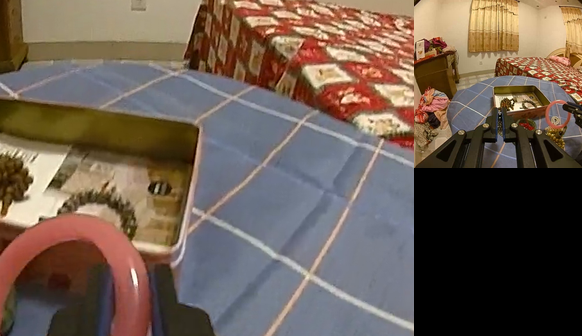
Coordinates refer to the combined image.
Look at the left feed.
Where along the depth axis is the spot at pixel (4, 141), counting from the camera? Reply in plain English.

The estimated depth of the spot at pixel (4, 141) from the camera is 32.5 cm.

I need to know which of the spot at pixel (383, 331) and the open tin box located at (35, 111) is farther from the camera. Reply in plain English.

In this photo, of the spot at pixel (383, 331) and the open tin box located at (35, 111), the more distant one is the open tin box located at (35, 111).

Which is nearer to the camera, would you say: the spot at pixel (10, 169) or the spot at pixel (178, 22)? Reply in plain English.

The nearer to the camera, of the spot at pixel (10, 169) and the spot at pixel (178, 22), is the spot at pixel (10, 169).

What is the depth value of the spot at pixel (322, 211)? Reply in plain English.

The spot at pixel (322, 211) is at a depth of 31.0 cm.

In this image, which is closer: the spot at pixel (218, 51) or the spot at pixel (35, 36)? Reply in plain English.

Depth-wise, of the spot at pixel (218, 51) and the spot at pixel (35, 36), the nearer is the spot at pixel (218, 51).

